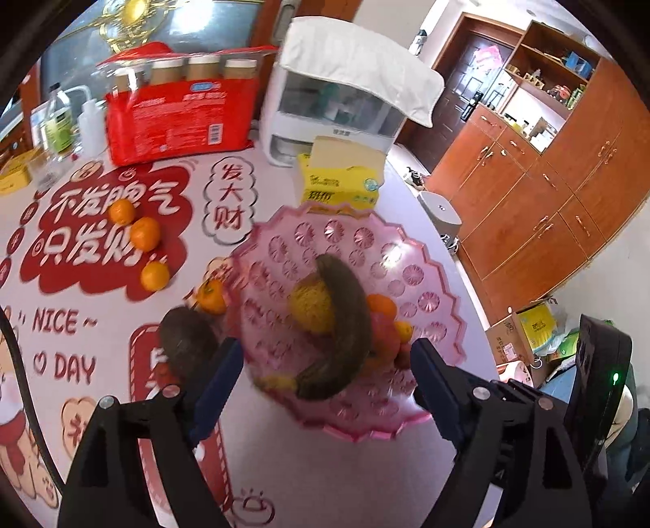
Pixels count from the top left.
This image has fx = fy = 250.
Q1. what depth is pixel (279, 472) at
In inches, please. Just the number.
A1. 7.4

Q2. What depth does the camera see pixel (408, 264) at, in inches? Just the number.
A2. 13.2

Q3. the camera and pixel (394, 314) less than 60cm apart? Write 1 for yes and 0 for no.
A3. 1

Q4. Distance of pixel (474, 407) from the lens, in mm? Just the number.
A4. 65

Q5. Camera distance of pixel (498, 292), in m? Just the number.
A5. 1.437

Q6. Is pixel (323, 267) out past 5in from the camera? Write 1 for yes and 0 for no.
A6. 1

